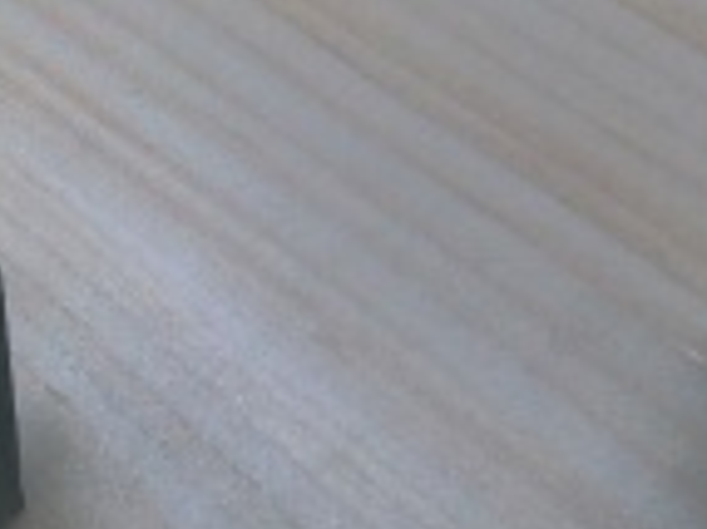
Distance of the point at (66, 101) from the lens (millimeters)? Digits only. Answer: 125
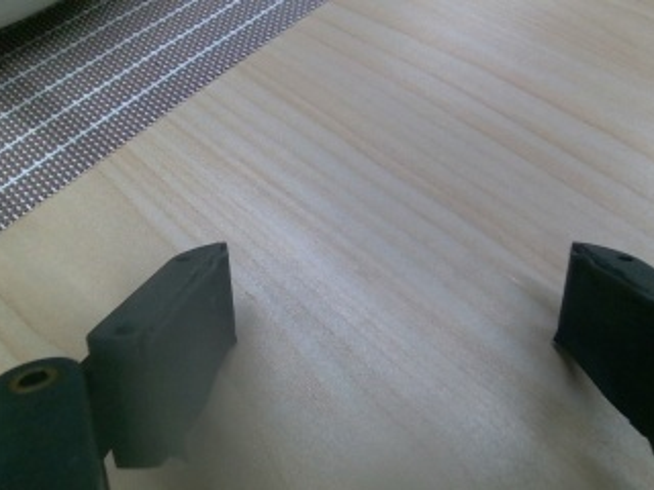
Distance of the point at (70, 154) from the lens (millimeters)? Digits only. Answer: 135
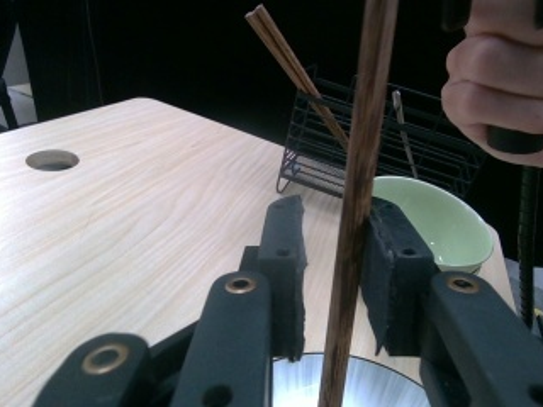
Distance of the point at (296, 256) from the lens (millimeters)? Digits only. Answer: 77
